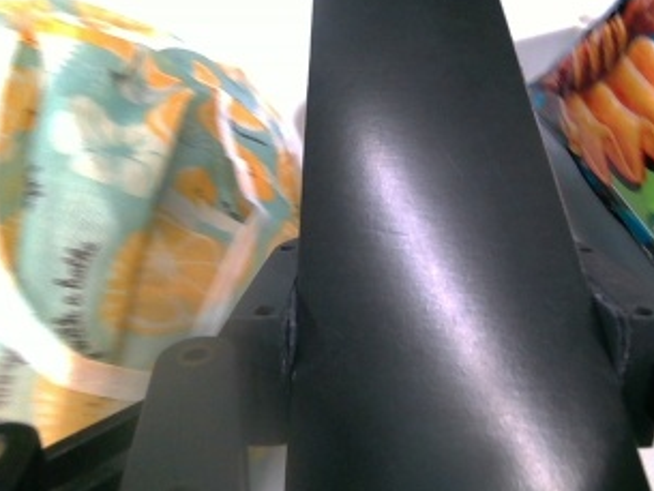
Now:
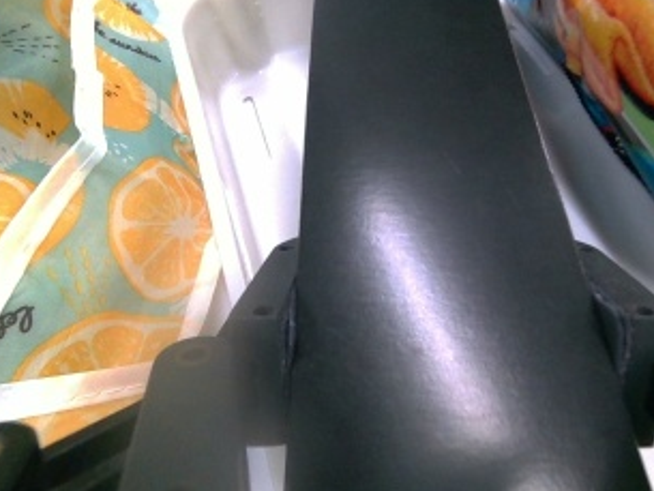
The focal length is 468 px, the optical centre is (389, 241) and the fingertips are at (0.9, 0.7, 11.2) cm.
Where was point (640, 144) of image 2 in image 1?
[624, 205]
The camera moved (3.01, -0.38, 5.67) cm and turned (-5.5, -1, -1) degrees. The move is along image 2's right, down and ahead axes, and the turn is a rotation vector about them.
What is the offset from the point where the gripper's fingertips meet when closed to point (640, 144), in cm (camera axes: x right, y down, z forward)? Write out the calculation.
Match in image 1: (624, 205)
Lens distortion: small
Without the rotation = (624, 205) rotated by (5.5, 1, 1) degrees = (638, 163)
Disparity in y = 163 - 144 = 19 px
Pixels from centre = 163 - 241 = -78 px
Depth = (focal length * move down - pixels from centre * move ahead) / disparity = (468 * (-0.38) - (-78) * 5.67) / 19 = (-177.84 - (-442.26)) / 19 = 264.42 / 19 = 13.9 cm
Right of the camera = (x - centre x) * depth / focal length = (640 - 389) * 13.9 / 468 = 7.5 cm
Down from the camera = (y - centre y) * depth / focal length = (144 - 241) * 13.9 / 468 = -2.9 cm
From the fingertips = (right, down, depth) - fingertips = (7.5, -2.9, 13.9) - (0.9, 0.7, 11.2) = (6.6, -3.6, 2.7) cm
If I closed now, would that point be between the fingertips? no
